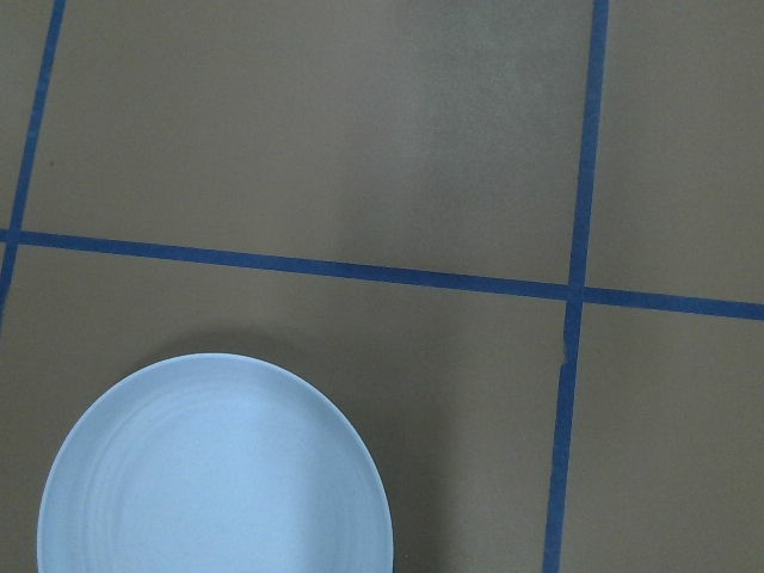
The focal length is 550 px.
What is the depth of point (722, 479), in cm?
33.7
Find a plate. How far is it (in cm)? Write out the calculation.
Pixel: (213, 462)
Endpoints: (54, 463), (373, 463)
Size in the image = 373 - 54 = 319 px
Physical size ≈ 20.9 cm
Distance from the camera = focal length · physical size / size in the image = 550 · 20.9 / 319 = 36.0 cm
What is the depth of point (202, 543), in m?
0.363
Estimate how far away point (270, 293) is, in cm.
38.1
